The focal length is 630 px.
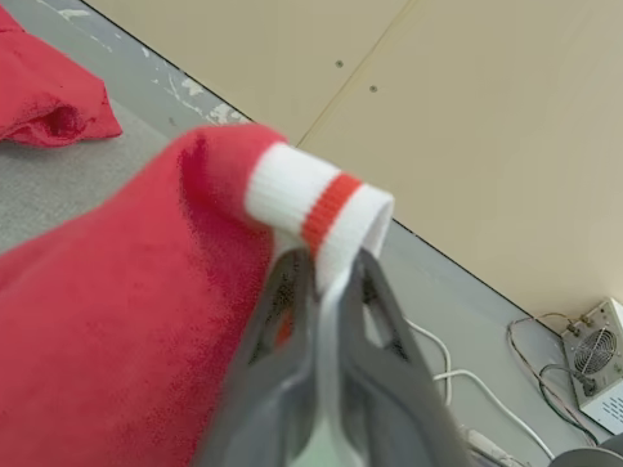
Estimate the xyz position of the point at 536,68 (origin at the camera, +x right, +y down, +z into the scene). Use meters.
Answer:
(0.382, -0.280, 1.058)

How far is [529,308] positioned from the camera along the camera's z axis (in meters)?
1.54

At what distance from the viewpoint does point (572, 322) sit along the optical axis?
5.093 ft

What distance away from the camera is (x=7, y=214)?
1.066ft

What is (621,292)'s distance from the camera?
56.54 inches

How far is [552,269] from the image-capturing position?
1429mm

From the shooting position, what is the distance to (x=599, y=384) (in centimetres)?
136.1

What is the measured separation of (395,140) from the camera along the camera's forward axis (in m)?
1.35

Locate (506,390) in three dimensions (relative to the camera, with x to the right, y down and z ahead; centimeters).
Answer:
(39.3, 31.6, 131.9)

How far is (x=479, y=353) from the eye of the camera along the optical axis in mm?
1365

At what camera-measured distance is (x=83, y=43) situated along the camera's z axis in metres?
1.18

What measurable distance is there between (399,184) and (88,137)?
1045 mm

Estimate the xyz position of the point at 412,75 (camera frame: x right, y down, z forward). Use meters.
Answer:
(0.206, -0.324, 1.273)
